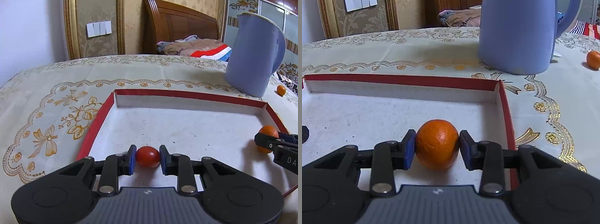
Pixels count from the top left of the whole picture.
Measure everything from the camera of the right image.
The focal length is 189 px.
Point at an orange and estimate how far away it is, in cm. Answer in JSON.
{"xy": [437, 147], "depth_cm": 12.4}
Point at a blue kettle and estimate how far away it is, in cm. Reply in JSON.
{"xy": [519, 11], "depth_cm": 26.4}
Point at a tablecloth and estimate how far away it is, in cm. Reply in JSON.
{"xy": [581, 104], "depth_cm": 22.0}
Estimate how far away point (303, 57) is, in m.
0.457
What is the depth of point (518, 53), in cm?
29.3
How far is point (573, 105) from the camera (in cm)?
22.3
